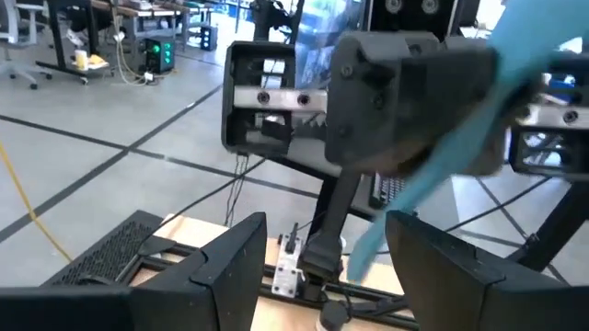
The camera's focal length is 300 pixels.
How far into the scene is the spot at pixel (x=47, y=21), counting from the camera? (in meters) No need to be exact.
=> 3.44 m
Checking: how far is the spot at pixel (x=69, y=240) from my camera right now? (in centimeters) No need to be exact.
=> 166 cm
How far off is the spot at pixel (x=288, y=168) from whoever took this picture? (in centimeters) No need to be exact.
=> 288 cm
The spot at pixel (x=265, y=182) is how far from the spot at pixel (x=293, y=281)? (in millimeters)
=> 1960 mm
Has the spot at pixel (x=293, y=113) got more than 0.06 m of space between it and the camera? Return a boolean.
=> true
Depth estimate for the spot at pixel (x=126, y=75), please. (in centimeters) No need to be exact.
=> 404 cm
